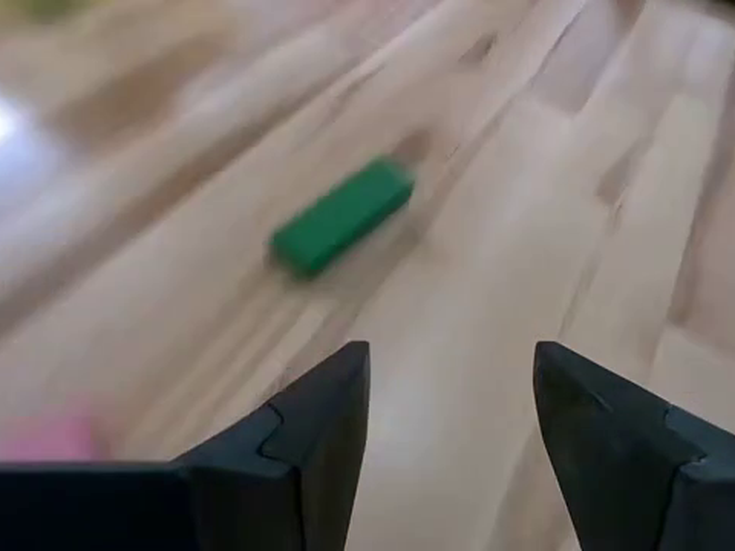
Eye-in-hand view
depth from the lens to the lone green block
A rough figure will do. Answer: approximately 223 millimeters
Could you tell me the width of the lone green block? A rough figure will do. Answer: approximately 26 millimeters
